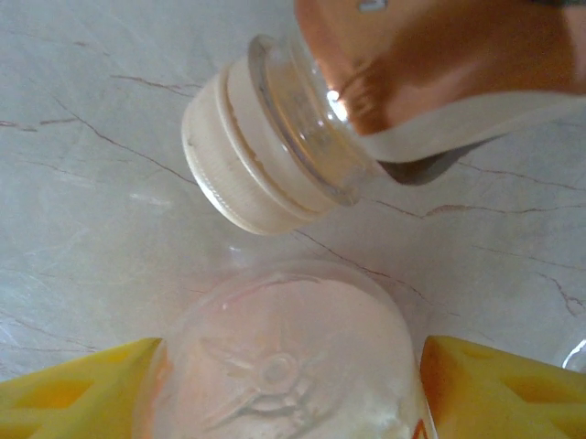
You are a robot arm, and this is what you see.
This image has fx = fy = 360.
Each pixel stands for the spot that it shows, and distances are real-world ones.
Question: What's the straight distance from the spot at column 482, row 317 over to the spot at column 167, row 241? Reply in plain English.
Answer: Straight-line distance, the spot at column 482, row 317 to the spot at column 167, row 241: 9.6 centimeters.

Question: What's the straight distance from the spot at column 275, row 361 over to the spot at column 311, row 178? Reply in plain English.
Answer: Straight-line distance, the spot at column 275, row 361 to the spot at column 311, row 178: 4.5 centimeters.

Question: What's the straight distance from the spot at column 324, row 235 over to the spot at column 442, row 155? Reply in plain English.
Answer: Straight-line distance, the spot at column 324, row 235 to the spot at column 442, row 155: 4.9 centimeters.

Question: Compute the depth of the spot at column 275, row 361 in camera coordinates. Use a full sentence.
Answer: From where the picture was taken, the spot at column 275, row 361 is about 7.9 centimeters away.

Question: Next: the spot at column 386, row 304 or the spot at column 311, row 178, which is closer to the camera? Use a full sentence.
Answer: Of the two, the spot at column 386, row 304 and the spot at column 311, row 178, the one nearest the camera is the spot at column 311, row 178.

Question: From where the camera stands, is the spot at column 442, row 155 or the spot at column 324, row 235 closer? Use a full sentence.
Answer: Checking the spot at column 442, row 155 against the spot at column 324, row 235, the one with less depth is the spot at column 442, row 155.

